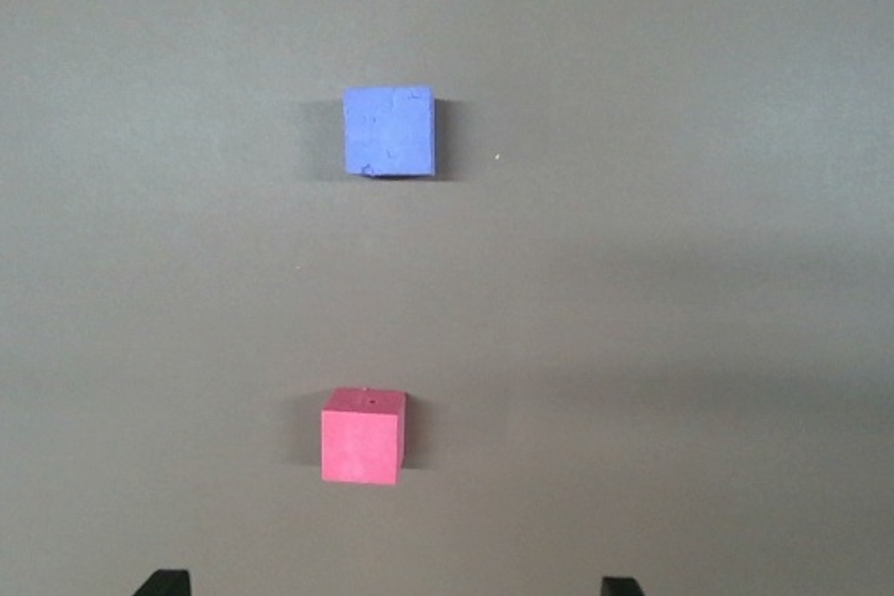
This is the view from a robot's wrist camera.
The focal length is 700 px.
### Before I do anything, I need to know how wide the red-pink cube at [363, 435] is.
0.07 meters, roughly.

### For this image, determine the depth of the red-pink cube at [363, 435].
It's 0.54 meters away.

### Can you measure the red-pink cube at [363, 435] to the purple-blue cube at [388, 131]?
Estimated: 0.23 meters.

